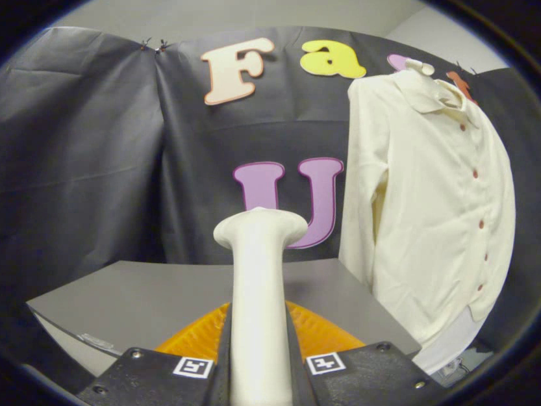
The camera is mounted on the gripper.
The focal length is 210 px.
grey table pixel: x=132, y=298
